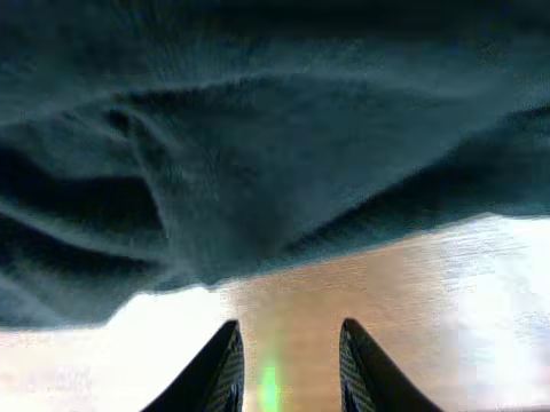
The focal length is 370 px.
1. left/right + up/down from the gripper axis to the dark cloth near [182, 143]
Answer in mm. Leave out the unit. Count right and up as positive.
-29, 44
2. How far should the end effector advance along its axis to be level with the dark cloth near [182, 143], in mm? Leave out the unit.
26
